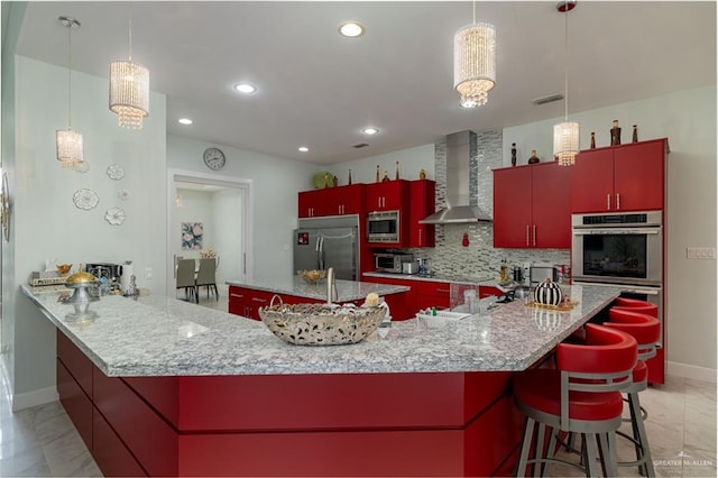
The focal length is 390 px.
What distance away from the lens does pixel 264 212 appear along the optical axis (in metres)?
6.18

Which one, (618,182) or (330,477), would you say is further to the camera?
(618,182)

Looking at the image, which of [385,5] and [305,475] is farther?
[385,5]

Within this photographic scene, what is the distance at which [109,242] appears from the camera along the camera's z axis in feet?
11.2

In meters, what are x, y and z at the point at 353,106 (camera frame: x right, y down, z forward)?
(-0.05, -1.37, 3.99)

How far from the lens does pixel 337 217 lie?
607 centimetres

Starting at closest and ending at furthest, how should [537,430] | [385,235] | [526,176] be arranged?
[537,430], [526,176], [385,235]

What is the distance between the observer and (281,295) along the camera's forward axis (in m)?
3.74

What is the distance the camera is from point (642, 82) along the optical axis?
3445 mm

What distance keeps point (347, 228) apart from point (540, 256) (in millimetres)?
2676

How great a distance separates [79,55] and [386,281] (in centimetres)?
403

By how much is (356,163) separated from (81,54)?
4.21 m

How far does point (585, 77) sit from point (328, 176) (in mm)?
4147

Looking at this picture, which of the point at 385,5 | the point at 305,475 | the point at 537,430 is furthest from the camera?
the point at 385,5

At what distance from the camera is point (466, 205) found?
16.9 feet

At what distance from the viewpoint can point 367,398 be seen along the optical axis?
1323mm

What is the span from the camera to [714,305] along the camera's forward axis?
11.7 ft

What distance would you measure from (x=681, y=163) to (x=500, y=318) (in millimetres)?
3156

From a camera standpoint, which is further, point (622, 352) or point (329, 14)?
point (329, 14)

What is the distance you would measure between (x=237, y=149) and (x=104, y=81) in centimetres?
248

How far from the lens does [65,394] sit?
287 cm

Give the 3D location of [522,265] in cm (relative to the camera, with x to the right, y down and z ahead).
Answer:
(200, 32, 475)

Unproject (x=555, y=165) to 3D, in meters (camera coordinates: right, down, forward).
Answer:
(2.10, -0.79, 4.14)
